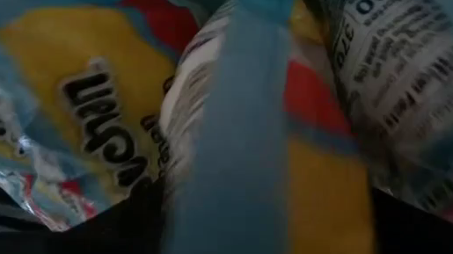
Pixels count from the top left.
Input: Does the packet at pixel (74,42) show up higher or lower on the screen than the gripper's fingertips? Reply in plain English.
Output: The packet at pixel (74,42) is higher in the image.
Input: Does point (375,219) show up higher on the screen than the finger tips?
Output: No.
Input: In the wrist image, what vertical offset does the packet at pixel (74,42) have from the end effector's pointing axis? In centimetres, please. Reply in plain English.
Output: You need 5.0 centimeters up.
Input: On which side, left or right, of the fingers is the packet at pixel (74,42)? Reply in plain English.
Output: Left, that's it.
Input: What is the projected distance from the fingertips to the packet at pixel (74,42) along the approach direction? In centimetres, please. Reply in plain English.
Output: 2.4 centimeters forward.
